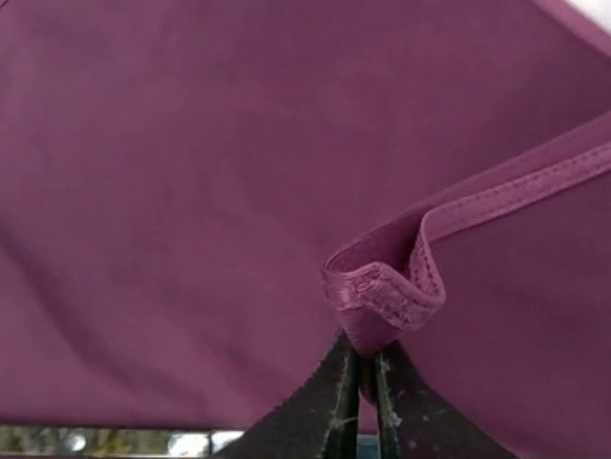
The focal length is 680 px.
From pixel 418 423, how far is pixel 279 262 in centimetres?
18.4

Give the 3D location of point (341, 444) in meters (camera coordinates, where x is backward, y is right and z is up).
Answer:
(-0.092, 0.005, -0.029)

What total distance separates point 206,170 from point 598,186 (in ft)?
0.523

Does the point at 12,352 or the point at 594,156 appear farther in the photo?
the point at 12,352

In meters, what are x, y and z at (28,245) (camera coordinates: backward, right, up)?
(-0.313, -0.122, -0.007)

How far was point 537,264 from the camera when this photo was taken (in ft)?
0.792

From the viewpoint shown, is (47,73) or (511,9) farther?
(47,73)

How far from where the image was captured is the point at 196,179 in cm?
29.6

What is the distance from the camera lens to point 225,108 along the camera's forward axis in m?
0.300

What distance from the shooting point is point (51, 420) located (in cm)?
29.1

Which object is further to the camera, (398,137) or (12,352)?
(12,352)

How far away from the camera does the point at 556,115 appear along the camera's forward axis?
0.255 metres

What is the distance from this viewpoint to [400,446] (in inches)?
3.39

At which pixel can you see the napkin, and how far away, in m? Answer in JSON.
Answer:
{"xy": [220, 135], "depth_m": 0.298}

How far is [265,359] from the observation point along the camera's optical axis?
0.876 feet

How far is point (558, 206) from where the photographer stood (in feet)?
0.800

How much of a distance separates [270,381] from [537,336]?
10.3 cm

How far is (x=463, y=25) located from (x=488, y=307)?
0.383 ft
